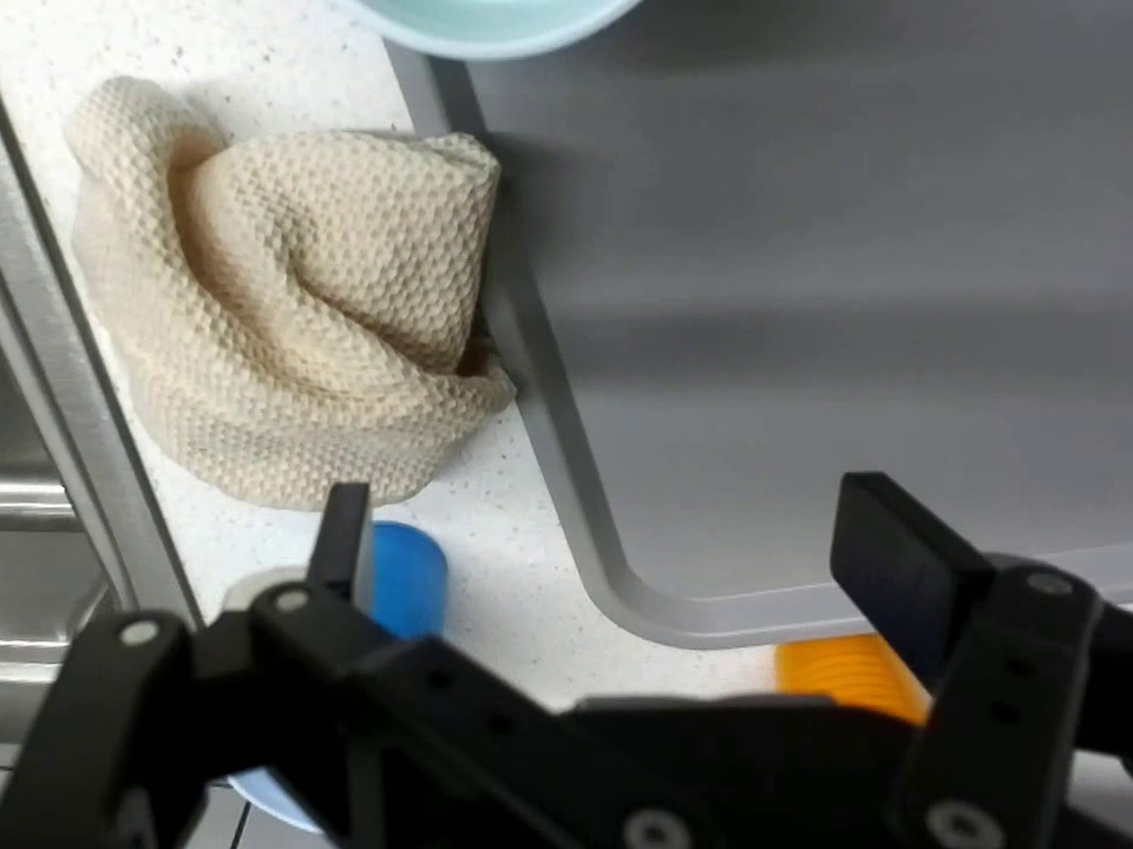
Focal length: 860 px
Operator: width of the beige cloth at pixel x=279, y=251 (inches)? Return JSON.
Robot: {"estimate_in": 5.5}
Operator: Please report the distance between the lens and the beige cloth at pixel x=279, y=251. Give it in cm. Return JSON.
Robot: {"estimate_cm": 27.7}
